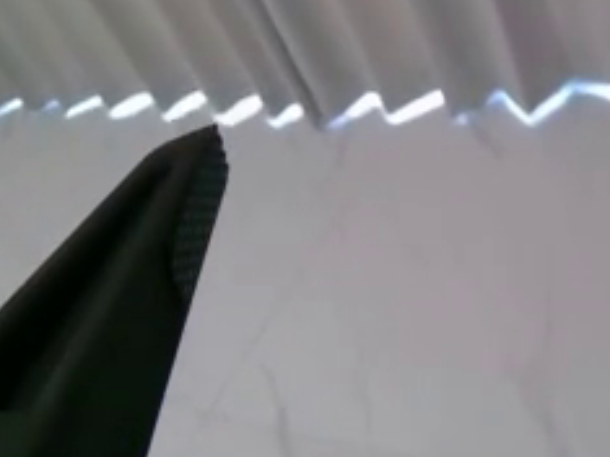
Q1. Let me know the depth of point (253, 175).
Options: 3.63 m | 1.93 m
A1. 1.93 m

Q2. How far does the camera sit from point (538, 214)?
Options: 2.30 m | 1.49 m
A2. 1.49 m

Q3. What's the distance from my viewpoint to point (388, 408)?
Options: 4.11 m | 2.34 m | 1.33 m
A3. 1.33 m

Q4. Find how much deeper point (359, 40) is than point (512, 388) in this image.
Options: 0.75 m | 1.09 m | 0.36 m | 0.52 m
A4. 0.52 m

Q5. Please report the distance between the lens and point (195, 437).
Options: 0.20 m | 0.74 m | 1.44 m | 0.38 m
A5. 1.44 m

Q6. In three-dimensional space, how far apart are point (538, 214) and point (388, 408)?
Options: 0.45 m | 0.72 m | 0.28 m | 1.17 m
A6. 0.45 m

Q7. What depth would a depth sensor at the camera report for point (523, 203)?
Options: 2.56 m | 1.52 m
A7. 1.52 m

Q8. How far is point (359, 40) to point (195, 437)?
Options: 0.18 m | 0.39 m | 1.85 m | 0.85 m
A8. 0.85 m

